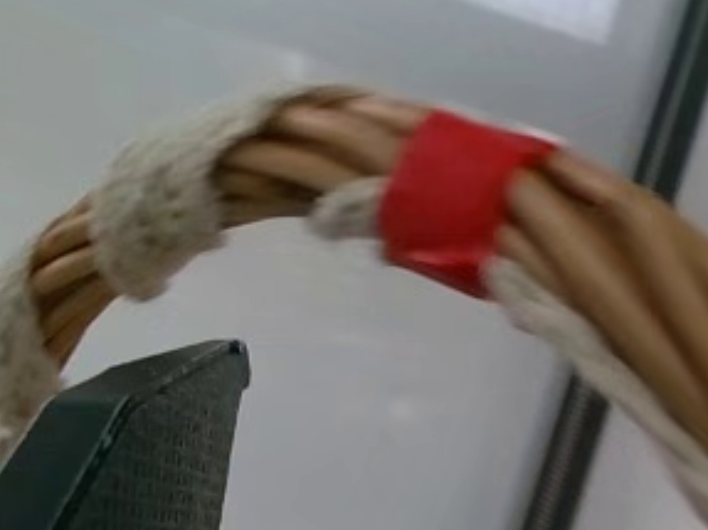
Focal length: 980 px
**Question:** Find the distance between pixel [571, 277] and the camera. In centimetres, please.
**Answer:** 8.2 centimetres.

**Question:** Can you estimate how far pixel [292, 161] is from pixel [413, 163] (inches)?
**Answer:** 0.6 inches.

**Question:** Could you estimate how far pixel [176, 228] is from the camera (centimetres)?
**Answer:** 11.9 centimetres.

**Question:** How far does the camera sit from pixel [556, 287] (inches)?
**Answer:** 3.3 inches.

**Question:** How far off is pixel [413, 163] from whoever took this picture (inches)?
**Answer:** 4.0 inches.

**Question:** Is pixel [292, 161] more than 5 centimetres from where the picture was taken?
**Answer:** Yes.

